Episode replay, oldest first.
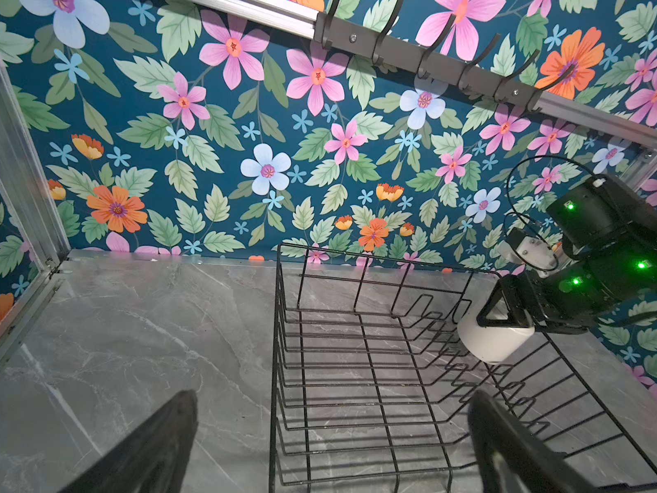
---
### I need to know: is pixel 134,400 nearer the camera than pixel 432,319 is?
Yes

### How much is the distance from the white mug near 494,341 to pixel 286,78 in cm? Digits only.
48.8

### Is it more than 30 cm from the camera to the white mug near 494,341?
Yes

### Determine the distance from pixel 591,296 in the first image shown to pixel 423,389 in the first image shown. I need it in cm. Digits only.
26.0

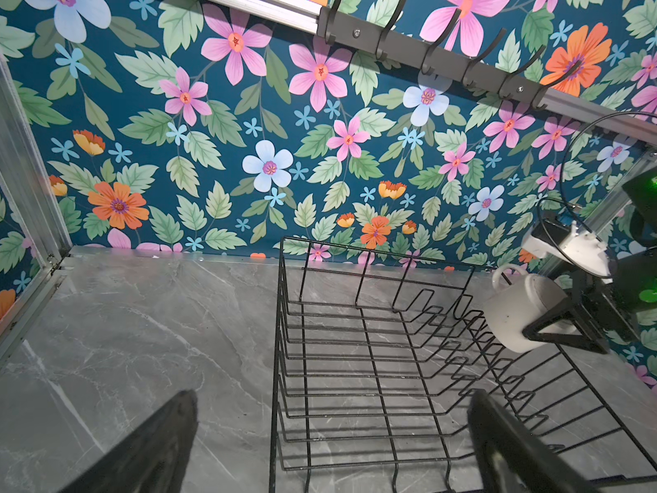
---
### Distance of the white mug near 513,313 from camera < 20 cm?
No

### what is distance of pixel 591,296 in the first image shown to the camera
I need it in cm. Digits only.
30.5

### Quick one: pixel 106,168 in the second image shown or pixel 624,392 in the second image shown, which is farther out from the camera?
pixel 624,392 in the second image shown

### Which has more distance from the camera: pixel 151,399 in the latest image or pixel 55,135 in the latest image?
pixel 55,135 in the latest image

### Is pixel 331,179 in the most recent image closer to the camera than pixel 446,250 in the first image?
Yes

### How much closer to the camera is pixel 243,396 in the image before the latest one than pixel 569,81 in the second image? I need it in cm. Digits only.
12.0

